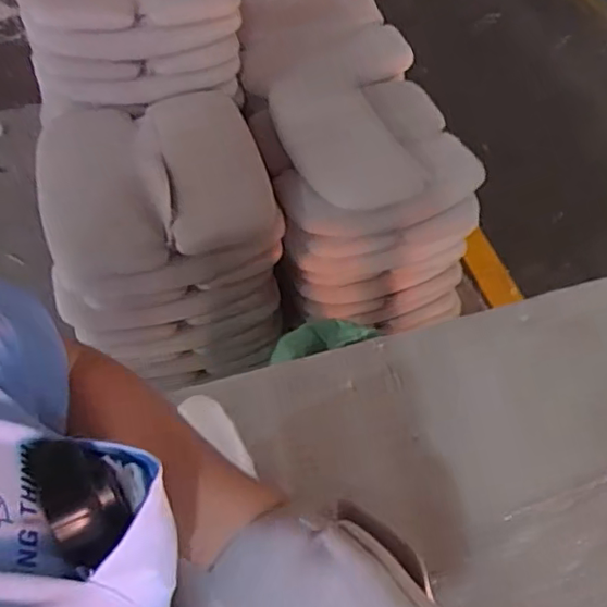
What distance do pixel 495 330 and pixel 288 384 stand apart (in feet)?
1.027

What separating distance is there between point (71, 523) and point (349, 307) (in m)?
1.256

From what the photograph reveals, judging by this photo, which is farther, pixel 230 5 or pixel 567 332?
pixel 230 5

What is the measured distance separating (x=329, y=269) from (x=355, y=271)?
61mm

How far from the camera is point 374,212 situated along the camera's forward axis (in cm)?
130.5

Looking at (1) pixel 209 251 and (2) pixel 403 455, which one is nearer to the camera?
(2) pixel 403 455

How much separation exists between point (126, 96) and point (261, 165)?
331mm

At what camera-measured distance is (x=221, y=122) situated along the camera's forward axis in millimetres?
1412

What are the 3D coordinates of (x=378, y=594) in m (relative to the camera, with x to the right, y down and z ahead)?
(0.035, 0.136, 0.297)

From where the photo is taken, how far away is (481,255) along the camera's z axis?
213.7 centimetres

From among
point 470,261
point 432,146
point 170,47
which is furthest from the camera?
point 470,261

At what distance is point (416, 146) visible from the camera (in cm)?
151.0

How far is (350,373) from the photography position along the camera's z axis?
0.858 metres

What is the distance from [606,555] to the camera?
2.420ft

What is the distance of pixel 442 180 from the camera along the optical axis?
1.293m

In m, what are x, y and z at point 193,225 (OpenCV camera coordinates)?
(-0.210, -0.148, 1.212)

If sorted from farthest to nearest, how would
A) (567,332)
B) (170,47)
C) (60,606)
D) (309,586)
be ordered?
(170,47), (567,332), (309,586), (60,606)

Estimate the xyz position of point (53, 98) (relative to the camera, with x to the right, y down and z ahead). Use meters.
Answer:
(-0.523, -0.430, 1.333)

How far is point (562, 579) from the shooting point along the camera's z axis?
720mm

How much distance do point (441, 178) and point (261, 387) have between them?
0.664 metres

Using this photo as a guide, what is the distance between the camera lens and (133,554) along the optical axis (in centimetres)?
30.1

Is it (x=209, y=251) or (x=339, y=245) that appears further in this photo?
(x=339, y=245)

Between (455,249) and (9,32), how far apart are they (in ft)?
6.802
